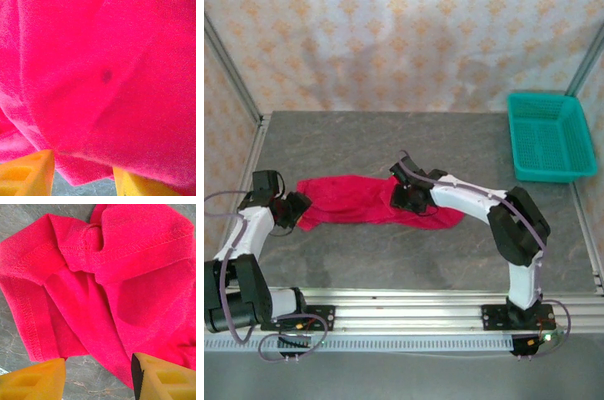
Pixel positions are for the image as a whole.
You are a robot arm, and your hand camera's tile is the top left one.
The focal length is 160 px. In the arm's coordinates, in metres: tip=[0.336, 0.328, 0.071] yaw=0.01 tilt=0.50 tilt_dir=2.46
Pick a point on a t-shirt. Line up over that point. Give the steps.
T-shirt: pixel (93, 73)
Where the gripper would land: (94, 143)
Error right in the picture ≈ -0.002 m
Error up in the picture ≈ 0.048 m
Picture right, in the arm's axes = (cos(yaw), sin(yaw)) = (cos(0.01), sin(0.01)) = (1.000, 0.010)
Picture up, in the arm's axes = (-sin(yaw), cos(yaw)) = (-0.010, 1.000)
Move = error right · picture right + error up · picture up = -0.002 · (1.000, 0.010) + 0.048 · (-0.010, 1.000) = (-0.002, 0.048) m
Target = tip + move = (0.336, 0.328) + (-0.002, 0.048) = (0.334, 0.376) m
Distance to move = √((-0.002)² + 0.048²) = 0.048 m
Lined up before the move (within 0.02 m)? 0.048 ≥ 0.02, so no
